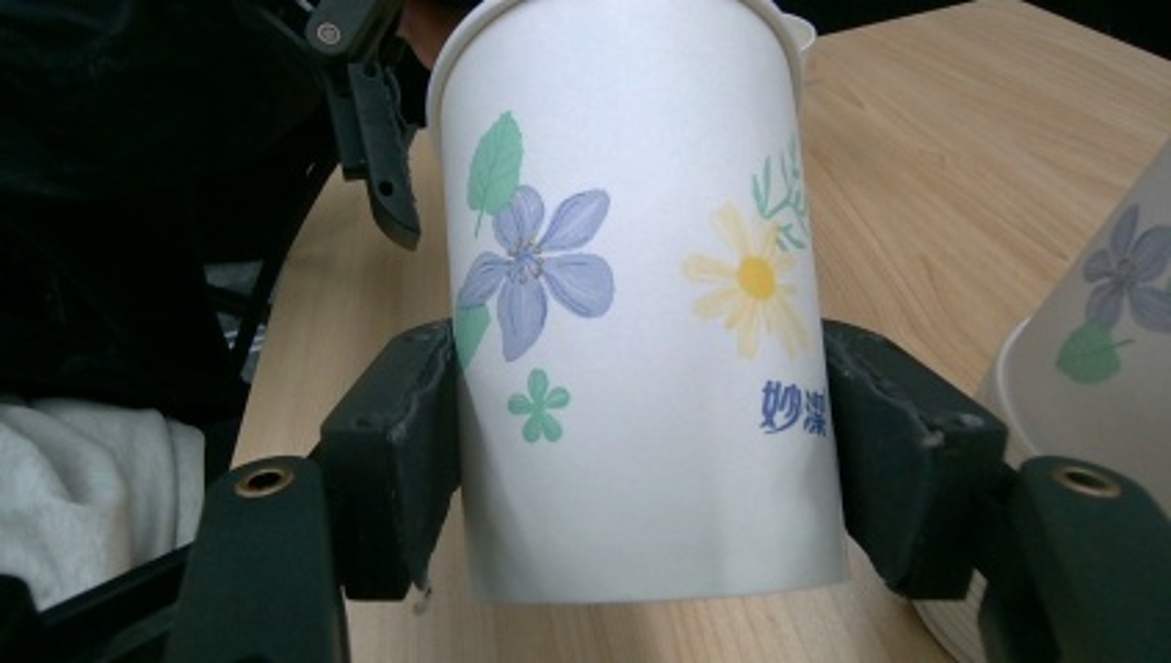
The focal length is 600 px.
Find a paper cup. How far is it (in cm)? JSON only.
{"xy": [647, 435], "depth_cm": 6.9}
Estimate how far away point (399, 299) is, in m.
0.343
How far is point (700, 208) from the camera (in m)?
0.074
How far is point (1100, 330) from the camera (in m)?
0.107
